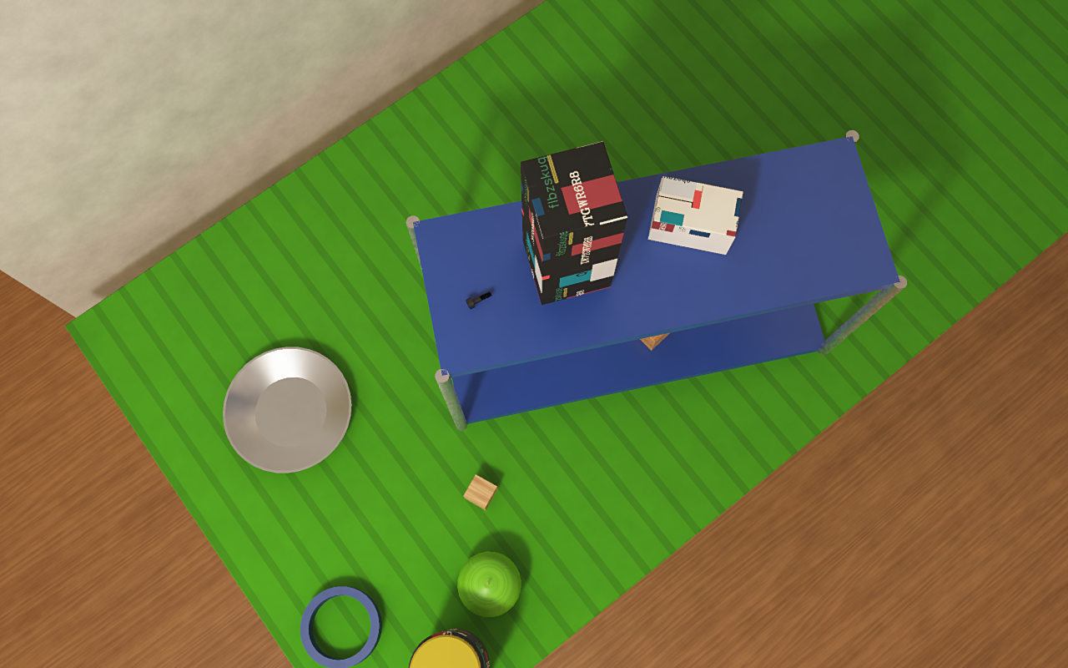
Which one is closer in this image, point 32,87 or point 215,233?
point 32,87

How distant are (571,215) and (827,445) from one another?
5.098ft

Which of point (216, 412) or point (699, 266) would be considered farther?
point (216, 412)

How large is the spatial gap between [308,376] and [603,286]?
1.545ft

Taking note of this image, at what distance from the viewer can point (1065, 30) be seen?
4.726 ft

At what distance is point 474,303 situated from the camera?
102.0 centimetres

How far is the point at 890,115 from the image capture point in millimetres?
1403

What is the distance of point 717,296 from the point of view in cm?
103.0

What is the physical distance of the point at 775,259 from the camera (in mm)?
1041

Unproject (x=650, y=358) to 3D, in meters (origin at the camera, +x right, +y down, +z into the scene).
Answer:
(0.153, 0.032, 1.290)

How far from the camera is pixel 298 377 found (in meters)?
1.30

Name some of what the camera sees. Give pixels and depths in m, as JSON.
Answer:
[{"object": "block", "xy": [481, 492], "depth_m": 1.228}]

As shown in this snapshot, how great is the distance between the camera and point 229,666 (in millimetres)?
2091

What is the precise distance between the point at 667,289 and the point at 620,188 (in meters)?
0.12

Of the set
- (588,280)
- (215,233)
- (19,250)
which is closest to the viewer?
(588,280)

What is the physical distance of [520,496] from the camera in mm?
1258

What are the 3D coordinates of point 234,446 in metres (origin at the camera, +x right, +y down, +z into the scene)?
(-0.384, 0.144, 1.252)

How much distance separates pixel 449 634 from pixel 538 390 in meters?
0.34
